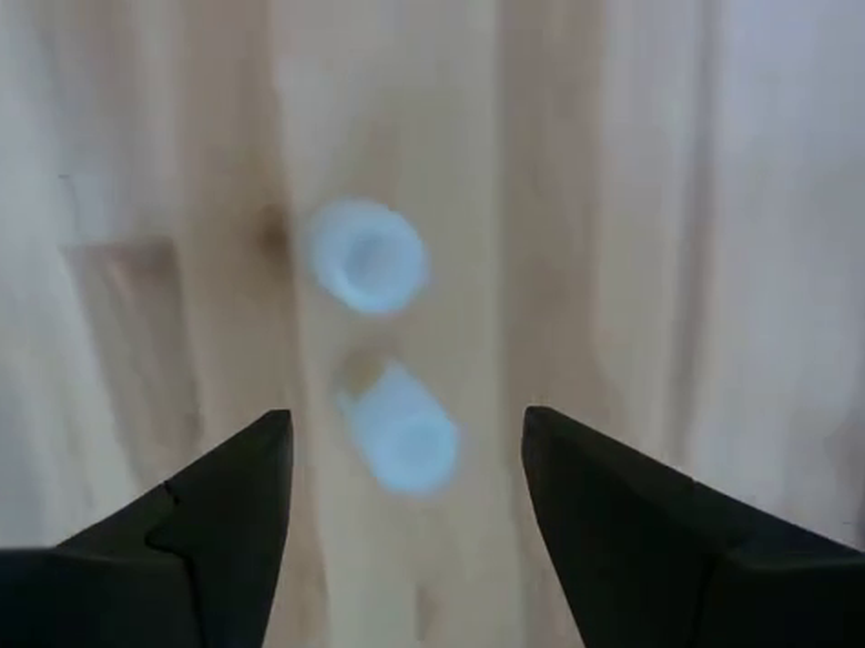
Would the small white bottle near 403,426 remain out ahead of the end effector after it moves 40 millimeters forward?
Yep

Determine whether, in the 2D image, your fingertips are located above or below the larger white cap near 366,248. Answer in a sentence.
The fingertips appear below the larger white cap near 366,248 in the 2D image.

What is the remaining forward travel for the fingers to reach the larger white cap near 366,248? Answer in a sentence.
The axial distance from the jaws to the larger white cap near 366,248 is 3.1 inches.

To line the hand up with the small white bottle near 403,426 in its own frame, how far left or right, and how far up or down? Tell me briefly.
You'd move 0.2 inches right and 1.7 inches down.

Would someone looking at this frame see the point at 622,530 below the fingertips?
Yep.

